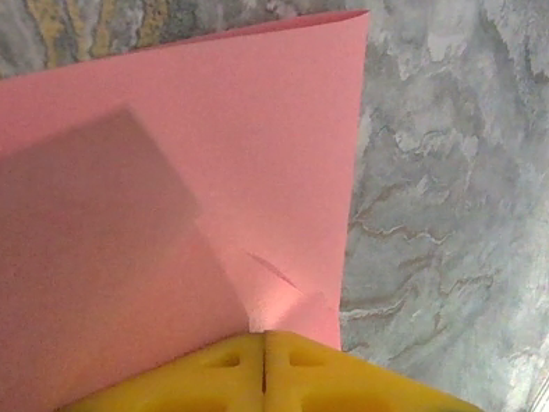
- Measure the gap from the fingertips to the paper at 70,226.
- 49 millimeters.
